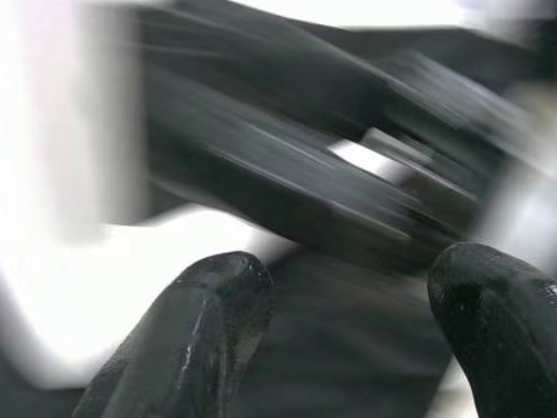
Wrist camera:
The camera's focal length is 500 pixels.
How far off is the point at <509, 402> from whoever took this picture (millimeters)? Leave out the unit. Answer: 67
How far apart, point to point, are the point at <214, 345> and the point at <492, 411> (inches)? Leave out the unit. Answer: 1.7
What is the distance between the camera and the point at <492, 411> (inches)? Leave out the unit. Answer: 2.8
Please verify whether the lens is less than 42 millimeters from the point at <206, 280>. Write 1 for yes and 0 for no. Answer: 0
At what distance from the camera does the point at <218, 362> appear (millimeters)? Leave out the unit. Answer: 69
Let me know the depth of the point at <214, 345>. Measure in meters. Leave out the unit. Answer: 0.068
